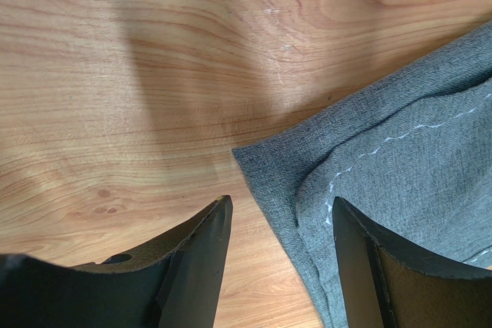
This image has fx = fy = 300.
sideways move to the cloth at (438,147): right by 9.9 cm
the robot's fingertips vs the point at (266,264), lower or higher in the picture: higher
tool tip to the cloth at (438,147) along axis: 4.9 cm
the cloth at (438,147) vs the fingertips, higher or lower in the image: higher
